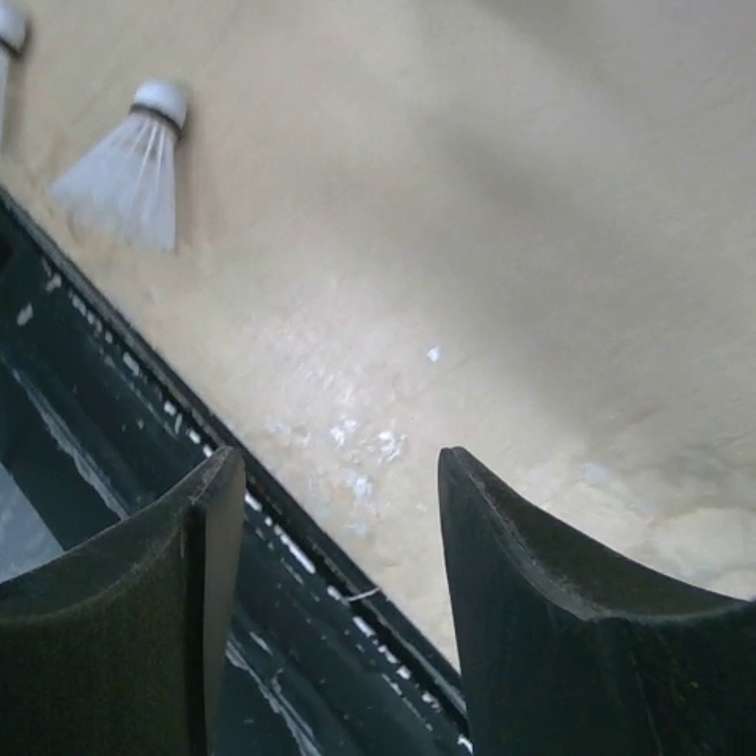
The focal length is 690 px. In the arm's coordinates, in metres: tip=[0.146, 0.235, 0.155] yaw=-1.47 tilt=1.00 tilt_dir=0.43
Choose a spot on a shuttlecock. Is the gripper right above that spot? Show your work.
Shuttlecock: at (115, 192)
Spot straight below the gripper: (508, 431)
Gap right in the image: about -0.195 m
Gap up in the image: about 0.121 m
Image right, in the arm's axes = (cos(yaw), sin(yaw)) = (cos(-1.47), sin(-1.47)) = (0.101, -0.995)
Image up, in the arm's axes = (-sin(yaw), cos(yaw)) = (0.995, 0.101)
Move = gap right * image right + gap up * image up = -0.195 * (0.101, -0.995) + 0.121 * (0.995, 0.101) = (0.101, 0.206) m
New position = tip + move = (0.146, 0.235) + (0.101, 0.206) = (0.247, 0.441) m
Length of the move = sqrt(0.101^2 + 0.206^2) = 0.229 m
Lined up (within 0.02 m)? 0.229 >= 0.02, so no
